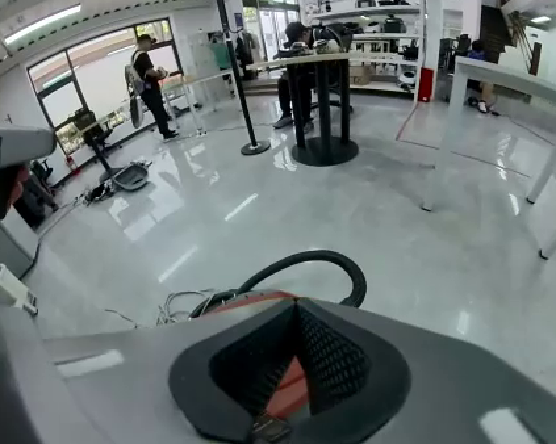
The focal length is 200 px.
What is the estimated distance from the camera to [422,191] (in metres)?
0.950

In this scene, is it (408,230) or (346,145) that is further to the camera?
(346,145)

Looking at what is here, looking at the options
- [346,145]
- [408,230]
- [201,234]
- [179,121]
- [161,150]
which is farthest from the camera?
[179,121]

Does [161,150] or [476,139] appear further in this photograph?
[161,150]

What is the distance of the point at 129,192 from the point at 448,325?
248.1 cm

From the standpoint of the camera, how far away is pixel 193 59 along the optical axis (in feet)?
11.857

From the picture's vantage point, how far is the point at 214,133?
7.910 feet

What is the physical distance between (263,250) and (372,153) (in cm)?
108.3

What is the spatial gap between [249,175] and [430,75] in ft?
9.310

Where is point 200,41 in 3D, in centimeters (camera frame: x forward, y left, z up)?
(348.2, 193.1, 412.4)

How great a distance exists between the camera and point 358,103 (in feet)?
7.660

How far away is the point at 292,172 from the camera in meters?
1.340

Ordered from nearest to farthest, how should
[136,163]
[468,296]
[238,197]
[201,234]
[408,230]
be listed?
[468,296] < [408,230] < [201,234] < [238,197] < [136,163]

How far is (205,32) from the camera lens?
135.18 inches

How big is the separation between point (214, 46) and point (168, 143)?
2.998 meters

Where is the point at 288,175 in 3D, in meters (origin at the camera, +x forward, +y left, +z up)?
(1.328, -0.069, 0.319)

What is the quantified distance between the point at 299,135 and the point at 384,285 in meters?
1.287

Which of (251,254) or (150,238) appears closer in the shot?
(251,254)

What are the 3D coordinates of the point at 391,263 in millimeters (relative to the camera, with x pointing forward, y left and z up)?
(723, -453, -175)

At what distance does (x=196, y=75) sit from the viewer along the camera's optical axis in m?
3.871

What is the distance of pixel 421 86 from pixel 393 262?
2835 mm

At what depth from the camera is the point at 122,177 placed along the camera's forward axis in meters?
1.786

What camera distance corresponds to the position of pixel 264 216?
3.575ft
